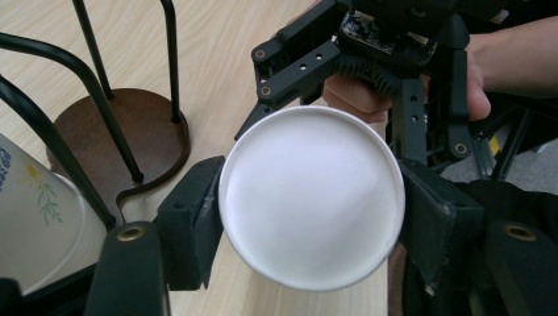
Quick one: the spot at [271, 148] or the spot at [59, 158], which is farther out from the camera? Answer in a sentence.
Of the spot at [59, 158] and the spot at [271, 148], the one with the larger depth is the spot at [59, 158].

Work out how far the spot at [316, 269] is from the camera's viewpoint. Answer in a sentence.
Measured from the camera, the spot at [316, 269] is 8cm away.

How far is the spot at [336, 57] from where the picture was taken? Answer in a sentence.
Relative to the camera, the spot at [336, 57] sits at a depth of 15cm.

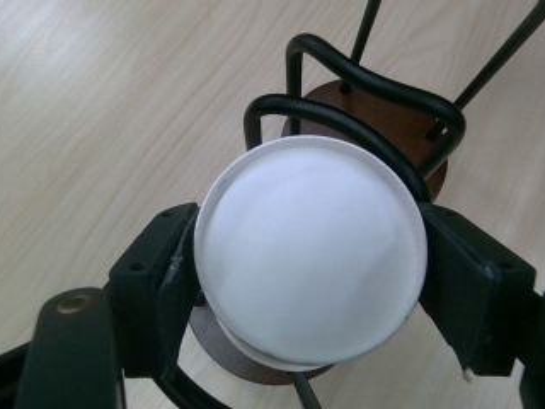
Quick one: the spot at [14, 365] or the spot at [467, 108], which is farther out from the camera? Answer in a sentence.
Of the spot at [467, 108] and the spot at [14, 365], the one with the larger depth is the spot at [467, 108].

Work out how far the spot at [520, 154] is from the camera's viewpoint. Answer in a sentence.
Measured from the camera, the spot at [520, 154] is 25cm away.

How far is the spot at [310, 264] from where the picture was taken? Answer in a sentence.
Relative to the camera, the spot at [310, 264] sits at a depth of 8cm.

